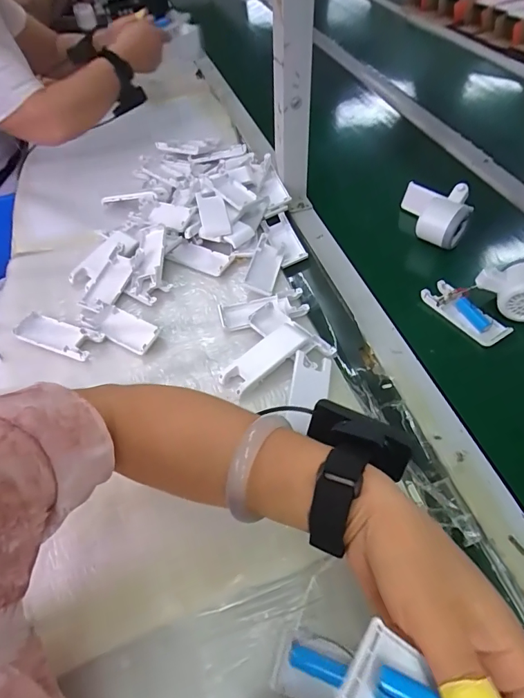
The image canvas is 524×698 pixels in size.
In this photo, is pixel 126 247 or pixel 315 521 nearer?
pixel 315 521

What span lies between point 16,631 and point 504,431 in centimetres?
44.8

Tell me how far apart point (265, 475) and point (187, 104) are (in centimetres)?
87.8

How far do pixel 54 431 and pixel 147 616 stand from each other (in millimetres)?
175

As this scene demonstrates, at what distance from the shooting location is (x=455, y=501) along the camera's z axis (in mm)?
368

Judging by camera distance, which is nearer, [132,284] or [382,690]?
[382,690]

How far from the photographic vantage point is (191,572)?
338 millimetres

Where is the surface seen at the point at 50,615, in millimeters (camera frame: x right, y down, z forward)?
(-157, 198, 314)

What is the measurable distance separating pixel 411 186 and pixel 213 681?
0.648 m

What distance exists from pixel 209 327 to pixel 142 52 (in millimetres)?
662

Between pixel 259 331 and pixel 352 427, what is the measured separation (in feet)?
0.730

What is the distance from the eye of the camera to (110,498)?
0.367 meters

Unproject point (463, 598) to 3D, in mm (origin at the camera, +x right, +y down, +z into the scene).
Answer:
(94, 116, 196)

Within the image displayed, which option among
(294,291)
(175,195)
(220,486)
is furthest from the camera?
(175,195)

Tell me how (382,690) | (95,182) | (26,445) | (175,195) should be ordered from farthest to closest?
(95,182)
(175,195)
(26,445)
(382,690)

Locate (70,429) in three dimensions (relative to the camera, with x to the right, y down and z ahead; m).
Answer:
(-0.113, 0.047, 0.249)

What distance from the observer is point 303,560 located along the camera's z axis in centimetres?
34.1

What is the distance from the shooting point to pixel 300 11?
49.4 centimetres

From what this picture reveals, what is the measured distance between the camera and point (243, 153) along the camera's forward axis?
29.23 inches

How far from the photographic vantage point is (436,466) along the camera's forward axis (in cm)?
39.1

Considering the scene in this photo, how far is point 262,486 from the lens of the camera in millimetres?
262

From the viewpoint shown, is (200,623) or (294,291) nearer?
(200,623)

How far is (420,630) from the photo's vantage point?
196 mm
